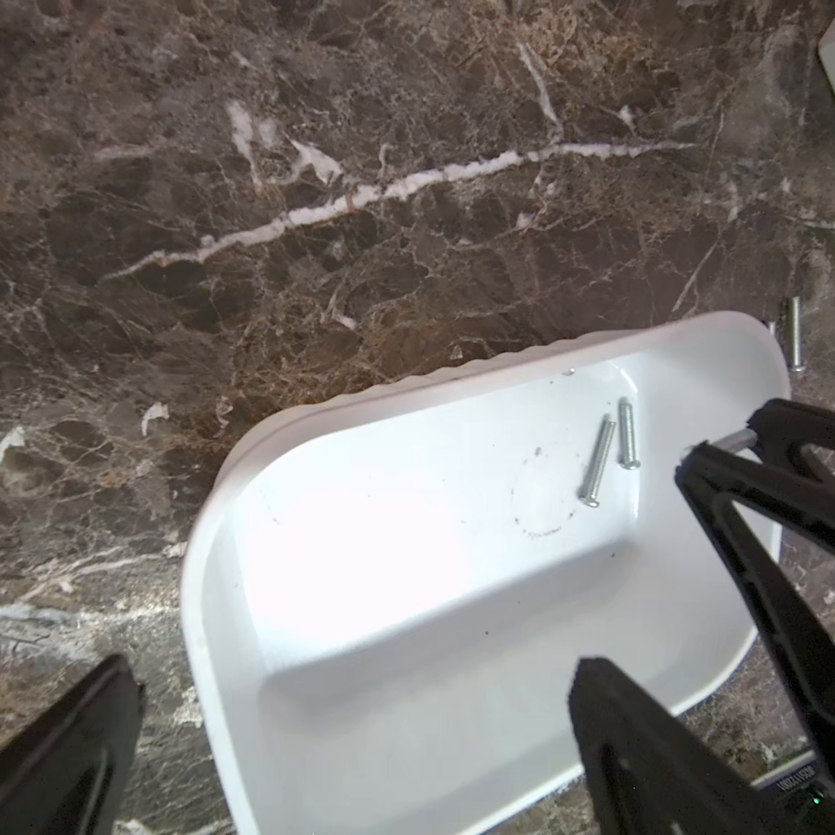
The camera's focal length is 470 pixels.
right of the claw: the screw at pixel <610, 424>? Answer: yes
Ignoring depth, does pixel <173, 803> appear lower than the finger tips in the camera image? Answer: yes
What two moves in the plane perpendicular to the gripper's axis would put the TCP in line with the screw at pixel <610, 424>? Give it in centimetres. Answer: right by 13.2 centimetres, down by 2.6 centimetres
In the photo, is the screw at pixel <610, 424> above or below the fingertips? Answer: above
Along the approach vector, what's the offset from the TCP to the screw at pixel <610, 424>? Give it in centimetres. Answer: 15.3 centimetres
